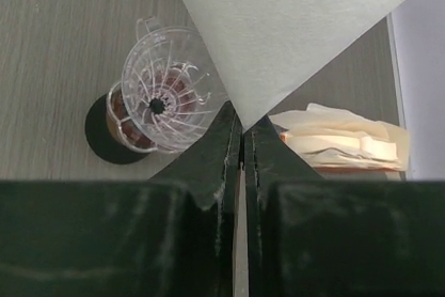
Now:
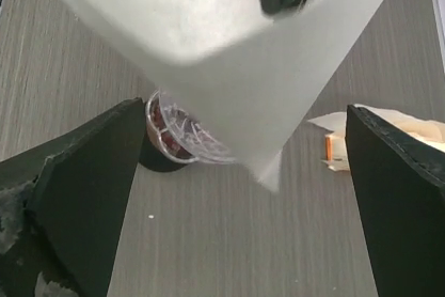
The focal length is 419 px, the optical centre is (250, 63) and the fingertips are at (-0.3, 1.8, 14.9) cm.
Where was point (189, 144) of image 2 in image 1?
[150, 132]
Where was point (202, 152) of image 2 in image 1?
[162, 140]
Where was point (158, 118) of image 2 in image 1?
[119, 108]
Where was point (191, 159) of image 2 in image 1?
[150, 149]
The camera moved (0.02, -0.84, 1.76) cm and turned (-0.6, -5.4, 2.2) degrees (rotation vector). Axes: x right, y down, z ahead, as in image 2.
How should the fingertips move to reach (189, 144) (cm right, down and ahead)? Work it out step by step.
Same point in image 1: (150, 132)
Lens distortion: small
Corrected for the turn = (150, 132) rotated by (0.6, 5.4, -2.2) degrees = (194, 129)
Shift in y = 129 - 144 = -15 px
Pixels from centre = 129 - 63 = 66 px
Depth = (focal length × move down - pixels from centre × move ahead) / shift = (419 × (-0.84) - 66 × 1.76) / (-15) = (-351.96 - 116.16) / (-15) = -468.12 / (-15) = 31.2 cm
Right of the camera = (x - centre x) × depth / focal length = (189 - 250) × 31.2 / 419 = -4.5 cm
Down from the camera = (y - centre y) × depth / focal length = (144 - 63) × 31.2 / 419 = 6.0 cm
From the fingertips = (right, down, depth) - fingertips = (-4.5, 6.0, 31.2) - (-0.3, 1.8, 14.9) = (-4.2, 4.2, 16.3) cm
Between the fingers? no
